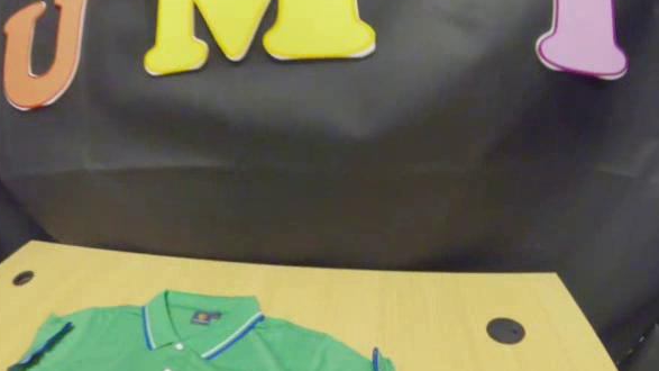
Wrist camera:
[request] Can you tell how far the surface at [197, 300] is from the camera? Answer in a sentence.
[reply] The camera sees the surface at [197, 300] at a depth of 0.473 m.
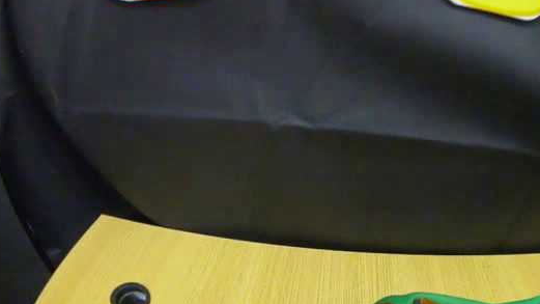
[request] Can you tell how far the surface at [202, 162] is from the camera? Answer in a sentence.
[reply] The camera sees the surface at [202, 162] at a depth of 0.383 m.
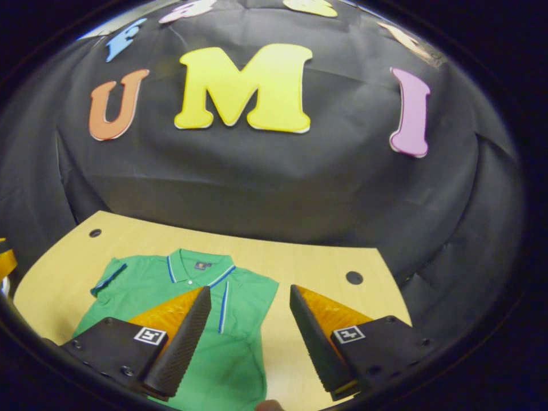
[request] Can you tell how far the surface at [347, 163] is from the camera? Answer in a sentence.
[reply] The camera sees the surface at [347, 163] at a depth of 0.419 m.
